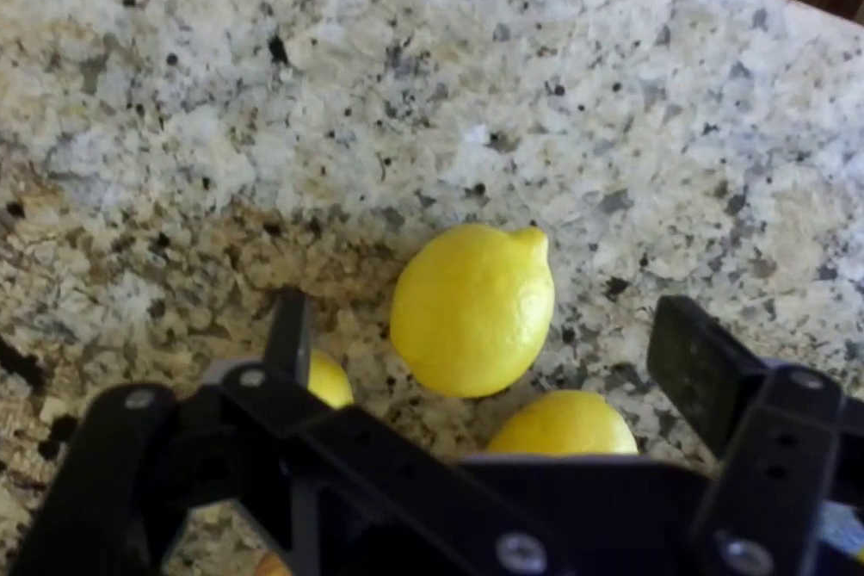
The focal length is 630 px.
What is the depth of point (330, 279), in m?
0.268
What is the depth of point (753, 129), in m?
0.249
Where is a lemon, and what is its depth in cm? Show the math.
Pixel: (474, 286)
Opposite edges: (467, 396), (477, 225)
Span in the image = sqrt((477 - 467)^2 + (396 - 225)^2) = 171 px
True span ≈ 6.3 cm
Depth = focal length * true span / span in the image = 630 * 6.3 / 171 = 23.2 cm
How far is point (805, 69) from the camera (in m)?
0.243
